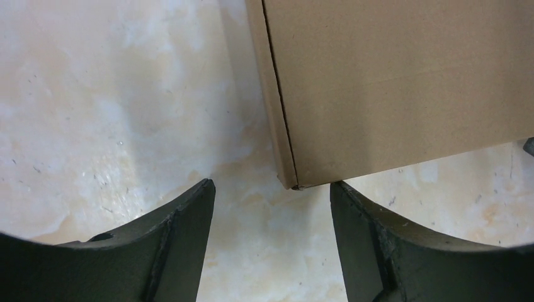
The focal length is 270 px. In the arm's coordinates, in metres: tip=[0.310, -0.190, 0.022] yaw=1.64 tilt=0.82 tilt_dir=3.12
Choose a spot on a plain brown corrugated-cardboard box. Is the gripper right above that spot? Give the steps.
Plain brown corrugated-cardboard box: pixel (397, 78)
Going straight down, the gripper lands at: (269, 183)
Offset right in the picture ≈ 0.058 m
Offset up in the picture ≈ 0.055 m
Picture right, in the arm's axes = (cos(yaw), sin(yaw)) = (cos(1.64), sin(1.64)) = (-0.069, 0.998)
Picture up, in the arm's axes = (-sin(yaw), cos(yaw)) = (-0.998, -0.069)
Move = offset right * picture right + offset up * picture up = 0.058 * (-0.069, 0.998) + 0.055 * (-0.998, -0.069) = (-0.059, 0.054) m
Goal = tip + move = (0.310, -0.190) + (-0.059, 0.054) = (0.251, -0.136) m
Length of the move = sqrt((-0.059)^2 + 0.054^2) = 0.080 m
Lined up (within 0.02 m)? 0.080 >= 0.02, so no
